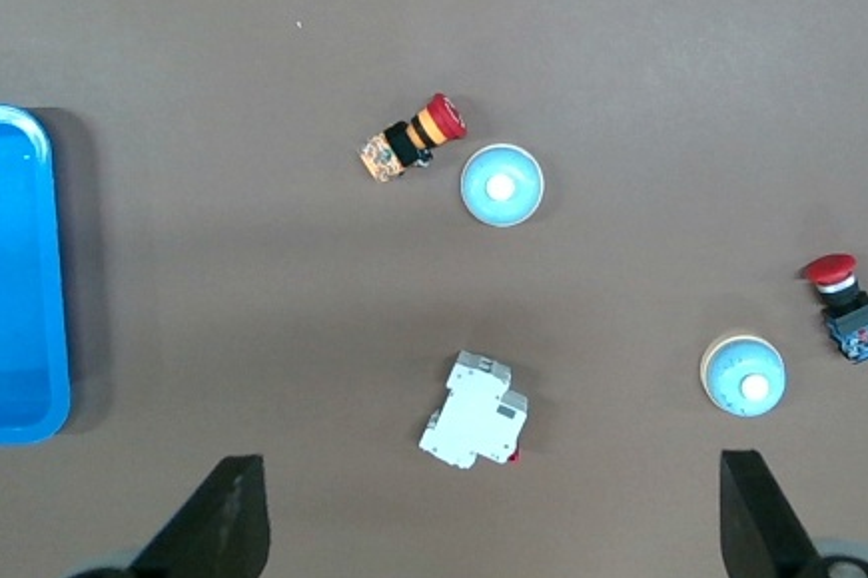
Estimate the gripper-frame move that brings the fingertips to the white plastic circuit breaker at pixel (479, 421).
left by 3.3 cm, down by 16.7 cm and forward by 40.6 cm
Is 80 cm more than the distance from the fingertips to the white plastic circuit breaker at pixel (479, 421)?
yes
